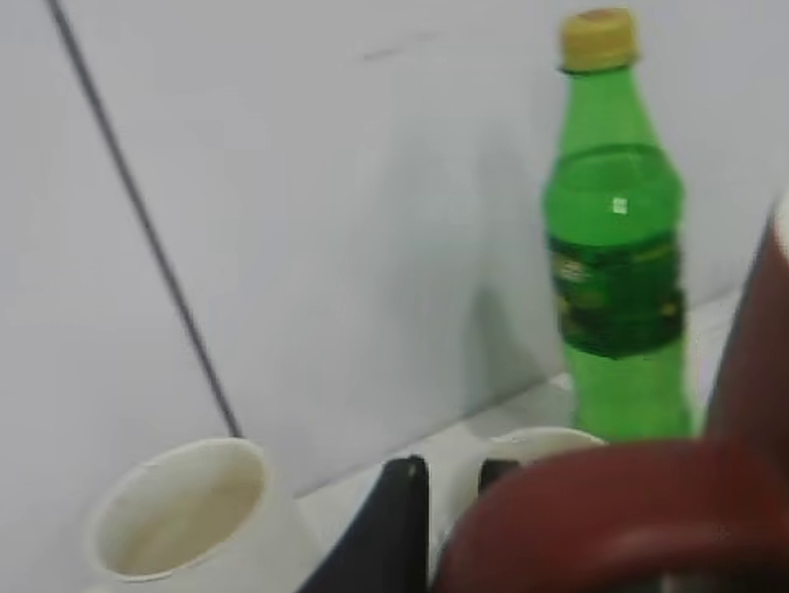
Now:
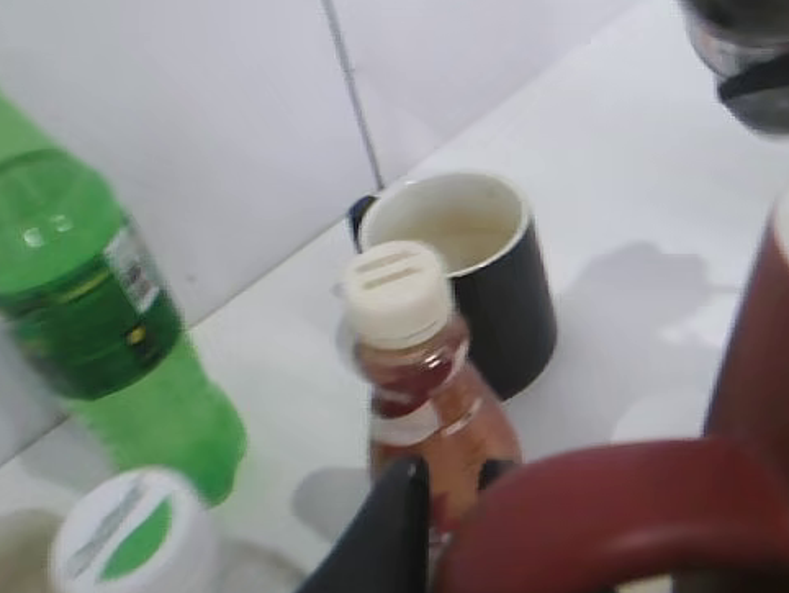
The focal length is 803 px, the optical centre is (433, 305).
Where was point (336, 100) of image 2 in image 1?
[785, 166]
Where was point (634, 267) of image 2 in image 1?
out of view
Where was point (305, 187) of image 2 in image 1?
[736, 241]
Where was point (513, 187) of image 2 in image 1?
out of view
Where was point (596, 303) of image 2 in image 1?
out of view
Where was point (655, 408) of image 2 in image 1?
out of view
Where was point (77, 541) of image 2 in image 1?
out of view
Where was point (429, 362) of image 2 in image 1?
out of view
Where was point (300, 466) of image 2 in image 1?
hidden
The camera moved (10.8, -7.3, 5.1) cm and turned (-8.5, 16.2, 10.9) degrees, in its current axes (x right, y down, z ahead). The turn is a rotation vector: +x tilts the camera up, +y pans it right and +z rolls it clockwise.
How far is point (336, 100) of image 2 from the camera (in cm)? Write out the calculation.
Same point in image 1: (785, 166)
Lens distortion: small
With the camera's turn undone = (785, 166) rotated by (8.5, -16.2, -10.9) degrees = (506, 12)
Parallax in x = 506 - 336 = 170 px
Pixels from centre = 506 - 433 = 73 px
Depth = (focal length * move right - pixels from centre * move ahead) / parallax = (803 * 10.8 - 73 * 5.1) / 170 = (8672.4 - 372.3) / 170 = 8300.1 / 170 = 48.8 cm
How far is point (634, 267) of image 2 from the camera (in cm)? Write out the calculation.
Same point in image 1: out of view, so can't triangulate
Estimated depth ≈ 44.9 cm
